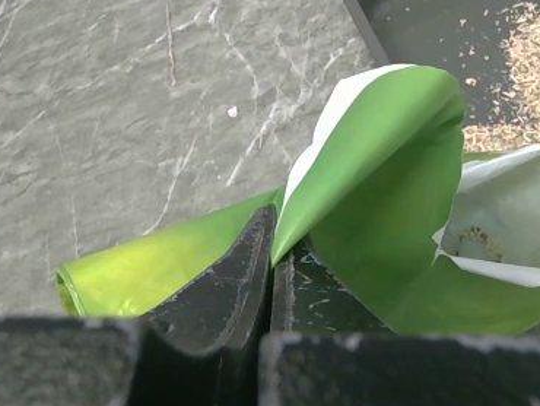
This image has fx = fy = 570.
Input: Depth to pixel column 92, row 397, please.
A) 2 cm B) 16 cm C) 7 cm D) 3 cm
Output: D
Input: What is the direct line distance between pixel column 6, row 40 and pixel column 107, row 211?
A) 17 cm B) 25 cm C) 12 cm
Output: B
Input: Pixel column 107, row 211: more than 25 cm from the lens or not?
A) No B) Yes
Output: B
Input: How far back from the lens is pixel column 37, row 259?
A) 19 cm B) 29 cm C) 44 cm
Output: C
